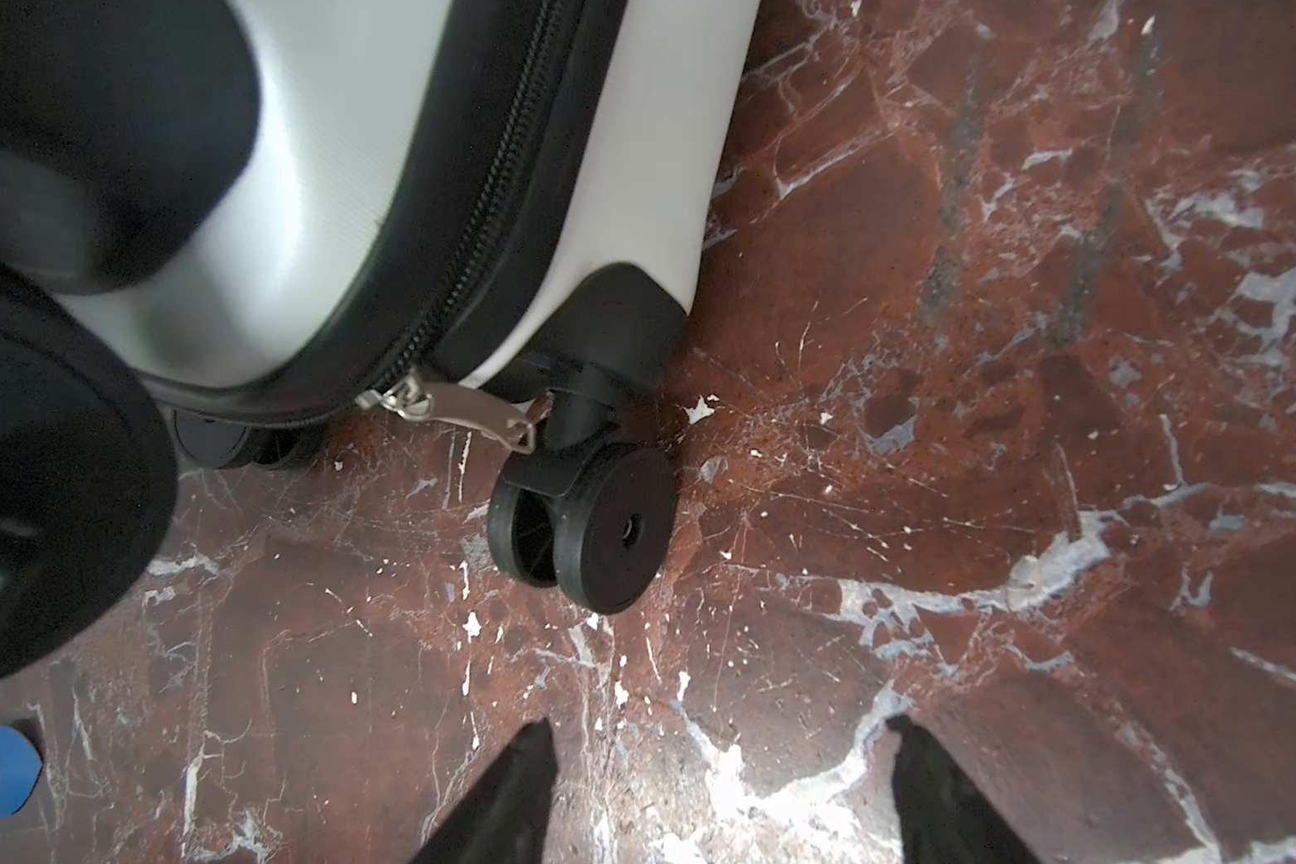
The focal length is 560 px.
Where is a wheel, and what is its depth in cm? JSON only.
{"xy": [616, 511], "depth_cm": 18.3}
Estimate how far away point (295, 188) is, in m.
0.107
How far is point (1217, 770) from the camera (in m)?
0.153
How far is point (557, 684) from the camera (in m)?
0.237
